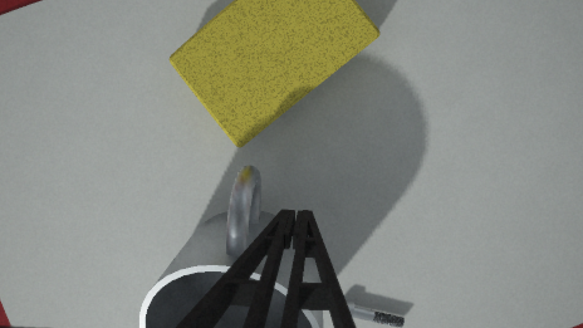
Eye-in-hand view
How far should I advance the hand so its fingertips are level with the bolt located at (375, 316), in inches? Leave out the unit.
3.2

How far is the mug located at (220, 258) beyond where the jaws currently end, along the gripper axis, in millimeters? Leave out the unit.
18

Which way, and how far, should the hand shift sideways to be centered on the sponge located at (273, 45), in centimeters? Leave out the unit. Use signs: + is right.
-1.6

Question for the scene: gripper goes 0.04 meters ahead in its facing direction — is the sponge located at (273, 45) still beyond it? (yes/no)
yes

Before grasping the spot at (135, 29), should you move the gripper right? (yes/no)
no

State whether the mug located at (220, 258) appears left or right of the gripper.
left

